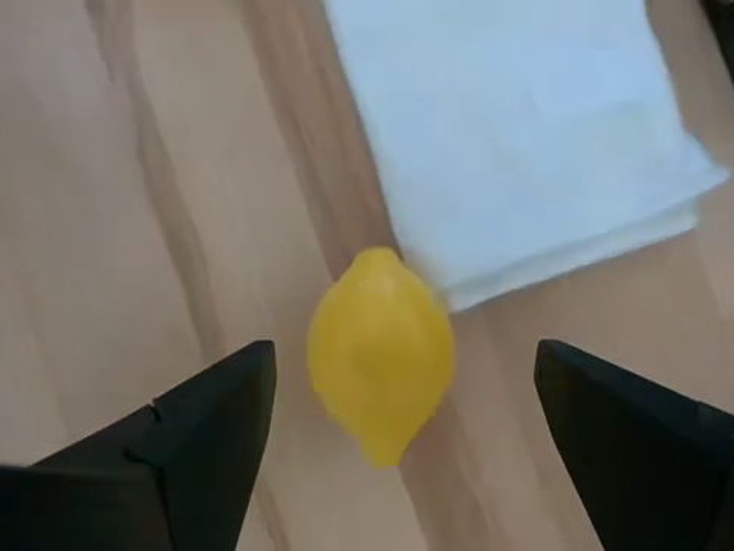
What's the straight distance from the spot at pixel 214,129 over to the lemon at 381,355 in cm? Leave out the unit.
Answer: 9.4
How much distance separates the camera from the lemon at 381,355 in cm? Leave out the unit.
Answer: 14.7
What distance separates the spot at pixel 693,54 from the camera in cm? Leave out the unit.
Answer: 20.2
